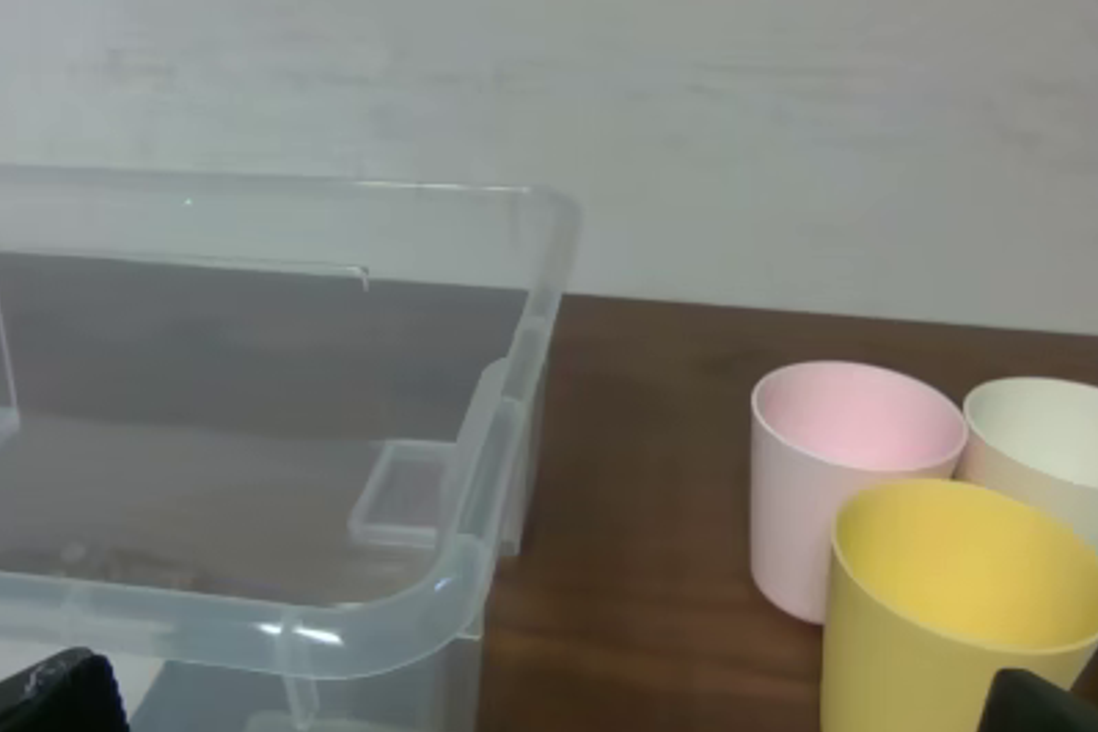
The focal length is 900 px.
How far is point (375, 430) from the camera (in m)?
0.426
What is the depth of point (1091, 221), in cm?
53.5
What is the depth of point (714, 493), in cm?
42.1
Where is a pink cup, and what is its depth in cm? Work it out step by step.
Pixel: (859, 427)
Endpoints: (751, 548), (899, 374)
Apparent size = sqrt((899 - 751)**2 + (548 - 374)**2) = 228 px
Actual size ~ 8.8 cm
Depth = focal length * actual size / apparent size = 900 * 8.8 / 228 = 34.7 cm
